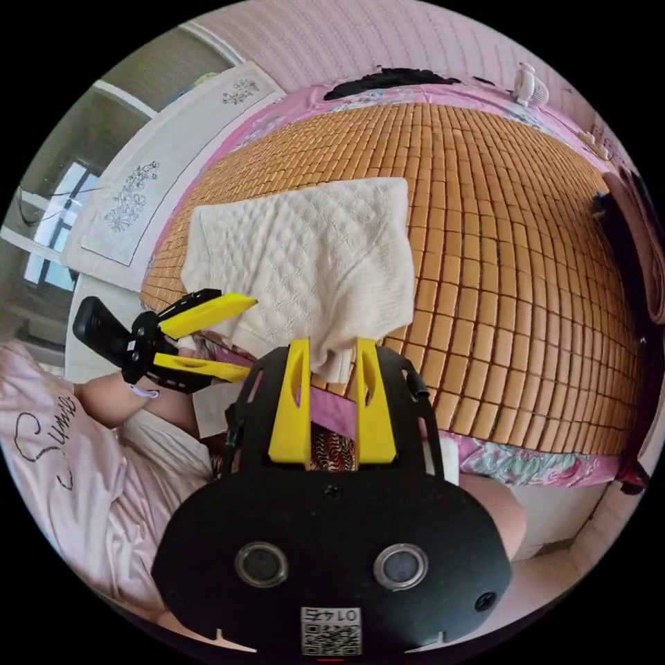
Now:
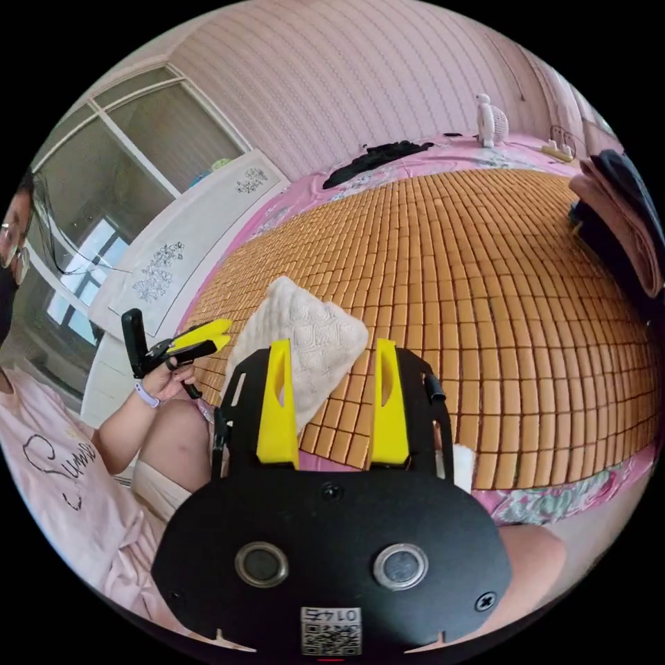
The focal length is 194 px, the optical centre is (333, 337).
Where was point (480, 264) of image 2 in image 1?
[494, 205]
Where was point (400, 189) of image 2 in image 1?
[415, 111]
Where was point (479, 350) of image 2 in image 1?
[479, 291]
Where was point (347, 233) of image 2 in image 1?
[347, 144]
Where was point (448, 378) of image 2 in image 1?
[443, 313]
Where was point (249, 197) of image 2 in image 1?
[235, 108]
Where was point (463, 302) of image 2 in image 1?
[470, 237]
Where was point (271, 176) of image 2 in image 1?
[264, 87]
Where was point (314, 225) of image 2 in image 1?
[309, 134]
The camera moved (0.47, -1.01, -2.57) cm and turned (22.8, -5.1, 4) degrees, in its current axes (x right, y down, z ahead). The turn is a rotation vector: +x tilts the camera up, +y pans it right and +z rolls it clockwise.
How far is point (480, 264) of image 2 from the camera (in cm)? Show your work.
In image 1: (494, 205)
Lens distortion: too large to triangulate
Estimated depth ~ 28.2 cm
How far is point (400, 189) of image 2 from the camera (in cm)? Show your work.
In image 1: (415, 111)
Lens distortion: too large to triangulate
Estimated depth ~ 56.5 cm
